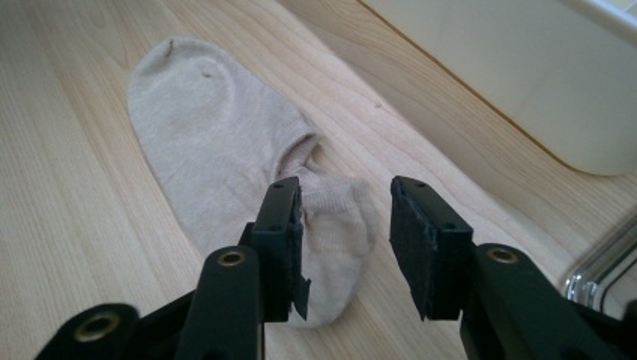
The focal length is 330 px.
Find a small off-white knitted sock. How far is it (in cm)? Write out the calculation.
Location: (229, 138)
Edges: (186, 235), (308, 126)
Size in pixels = sqrt((308 - 186)^2 + (235 - 126)^2) = 164 px
True size: about 8.6 cm
Depth = focal length * true size / size in pixels = 330 * 8.6 / 164 = 17.3 cm
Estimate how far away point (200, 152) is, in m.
0.187
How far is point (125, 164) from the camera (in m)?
0.189
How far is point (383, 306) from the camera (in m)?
0.148
